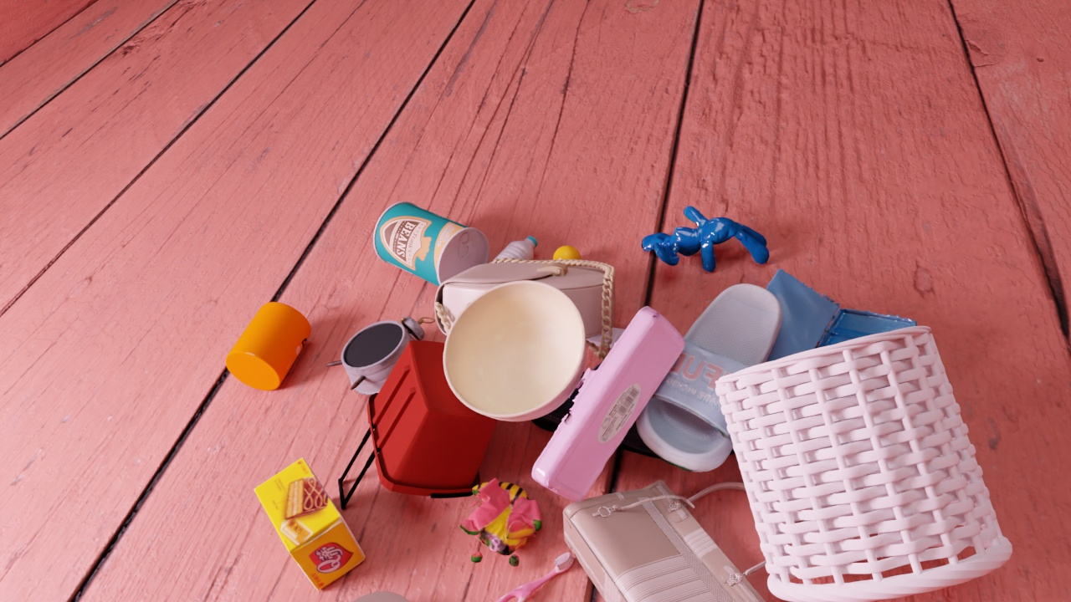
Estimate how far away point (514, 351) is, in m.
0.761
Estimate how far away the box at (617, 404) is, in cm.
78.1
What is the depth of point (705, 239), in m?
1.010
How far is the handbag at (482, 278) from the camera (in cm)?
94.9
